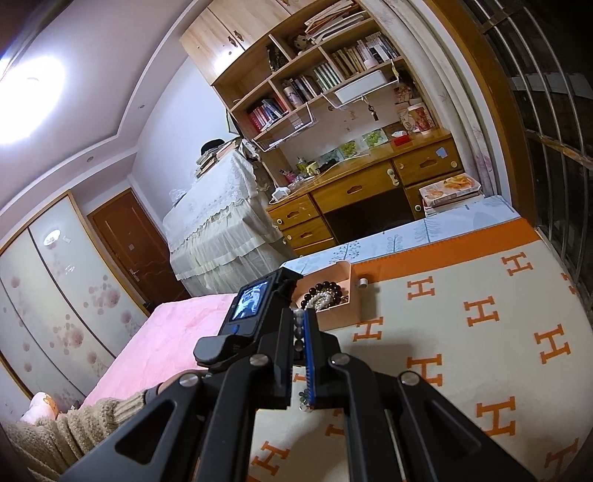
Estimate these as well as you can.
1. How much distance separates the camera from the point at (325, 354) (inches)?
3.4 inches
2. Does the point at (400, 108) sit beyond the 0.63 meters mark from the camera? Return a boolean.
true
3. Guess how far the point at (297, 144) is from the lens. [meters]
1.626 meters
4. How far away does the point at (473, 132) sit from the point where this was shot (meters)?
0.661 meters
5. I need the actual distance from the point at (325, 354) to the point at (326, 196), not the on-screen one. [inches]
47.7 inches
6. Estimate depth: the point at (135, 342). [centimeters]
141.8 centimeters
